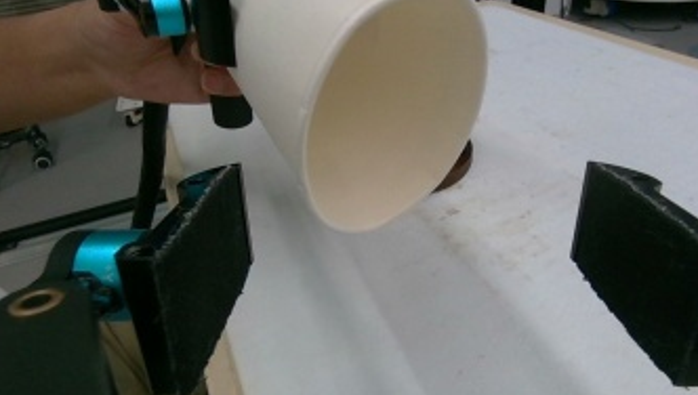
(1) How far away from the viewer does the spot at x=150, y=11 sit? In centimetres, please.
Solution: 14.8 cm
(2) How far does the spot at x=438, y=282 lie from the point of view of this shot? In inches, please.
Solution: 10.4 in
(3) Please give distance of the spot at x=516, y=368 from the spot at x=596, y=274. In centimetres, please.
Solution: 13.2 cm
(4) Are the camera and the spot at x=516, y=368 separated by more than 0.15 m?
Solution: yep
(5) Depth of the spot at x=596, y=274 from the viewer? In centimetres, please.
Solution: 10.0 cm
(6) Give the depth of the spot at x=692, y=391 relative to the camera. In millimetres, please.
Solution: 190 mm
